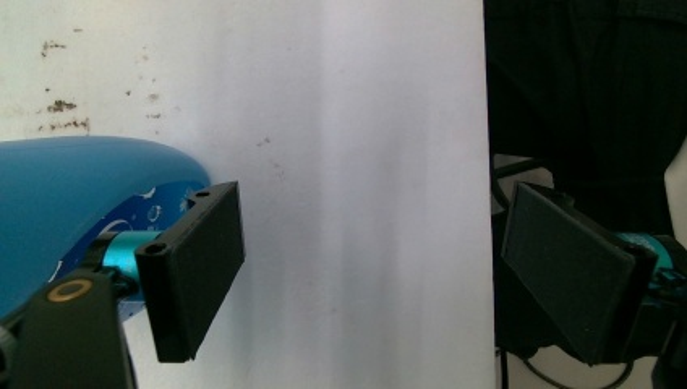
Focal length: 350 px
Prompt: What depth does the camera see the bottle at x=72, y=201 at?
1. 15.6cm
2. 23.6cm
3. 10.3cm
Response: 3. 10.3cm

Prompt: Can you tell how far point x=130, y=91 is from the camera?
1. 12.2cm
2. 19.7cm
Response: 2. 19.7cm

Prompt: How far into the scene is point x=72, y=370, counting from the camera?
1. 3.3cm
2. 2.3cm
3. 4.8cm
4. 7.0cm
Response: 3. 4.8cm

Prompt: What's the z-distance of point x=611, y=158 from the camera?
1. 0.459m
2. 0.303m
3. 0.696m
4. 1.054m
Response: 2. 0.303m

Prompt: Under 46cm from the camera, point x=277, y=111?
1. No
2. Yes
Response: 2. Yes

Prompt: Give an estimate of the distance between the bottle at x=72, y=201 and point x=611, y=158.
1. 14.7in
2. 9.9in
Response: 1. 14.7in

